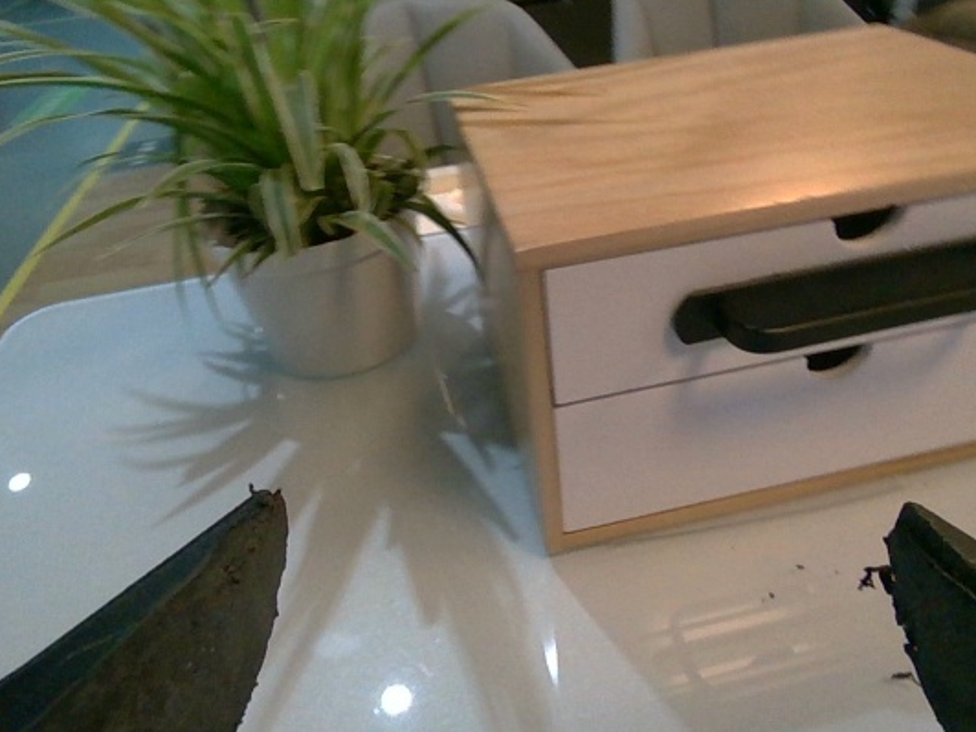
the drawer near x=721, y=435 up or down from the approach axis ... down
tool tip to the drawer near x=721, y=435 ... 0.331 metres
